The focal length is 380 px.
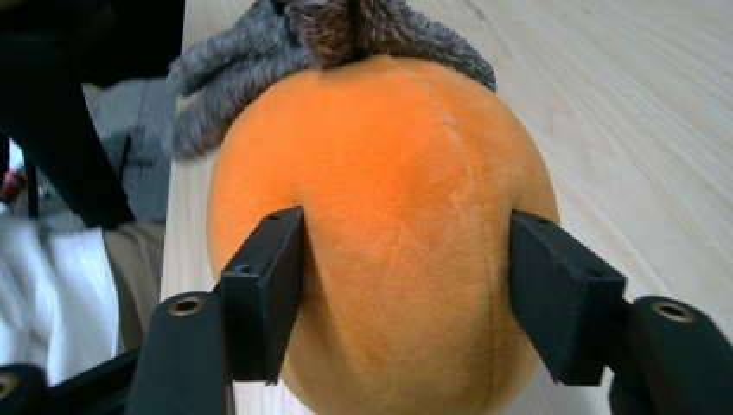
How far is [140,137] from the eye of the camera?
1.292 m

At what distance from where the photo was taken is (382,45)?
5.16 inches

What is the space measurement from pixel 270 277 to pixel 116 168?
1368mm

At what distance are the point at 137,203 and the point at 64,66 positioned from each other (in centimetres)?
90.6

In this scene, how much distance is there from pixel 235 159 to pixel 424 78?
58mm

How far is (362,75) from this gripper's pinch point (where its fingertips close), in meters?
0.052

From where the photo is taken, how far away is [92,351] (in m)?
0.235

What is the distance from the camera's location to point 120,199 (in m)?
0.451

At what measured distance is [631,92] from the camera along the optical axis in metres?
0.248

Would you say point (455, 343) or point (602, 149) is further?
point (602, 149)

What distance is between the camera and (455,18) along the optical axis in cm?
32.7

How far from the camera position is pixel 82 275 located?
269mm

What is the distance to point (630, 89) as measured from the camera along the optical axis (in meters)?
0.249

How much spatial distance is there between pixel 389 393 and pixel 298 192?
0.051 metres

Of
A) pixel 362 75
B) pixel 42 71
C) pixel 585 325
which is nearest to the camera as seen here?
pixel 585 325

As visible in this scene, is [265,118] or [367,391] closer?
[367,391]

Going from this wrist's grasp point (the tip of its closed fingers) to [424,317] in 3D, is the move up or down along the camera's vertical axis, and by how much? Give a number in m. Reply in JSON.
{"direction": "down", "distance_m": 0.017}

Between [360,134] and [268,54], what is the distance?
7.6cm

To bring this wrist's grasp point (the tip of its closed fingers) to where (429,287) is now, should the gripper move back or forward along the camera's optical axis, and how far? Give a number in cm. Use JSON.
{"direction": "back", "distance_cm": 3.0}

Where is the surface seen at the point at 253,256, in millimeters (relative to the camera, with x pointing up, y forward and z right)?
(-9, 72, -22)

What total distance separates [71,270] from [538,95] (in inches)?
13.91

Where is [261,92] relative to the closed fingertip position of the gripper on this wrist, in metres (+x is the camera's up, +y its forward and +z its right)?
(0.050, 0.030, -0.049)

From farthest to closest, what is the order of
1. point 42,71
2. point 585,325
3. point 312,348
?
1. point 42,71
2. point 312,348
3. point 585,325

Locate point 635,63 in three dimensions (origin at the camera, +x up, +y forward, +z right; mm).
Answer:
(103, 266, 192)

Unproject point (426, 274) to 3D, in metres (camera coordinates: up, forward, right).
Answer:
(-0.015, 0.083, 0.013)

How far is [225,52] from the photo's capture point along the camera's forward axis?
5.84 inches

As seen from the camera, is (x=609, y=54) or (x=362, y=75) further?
(x=609, y=54)
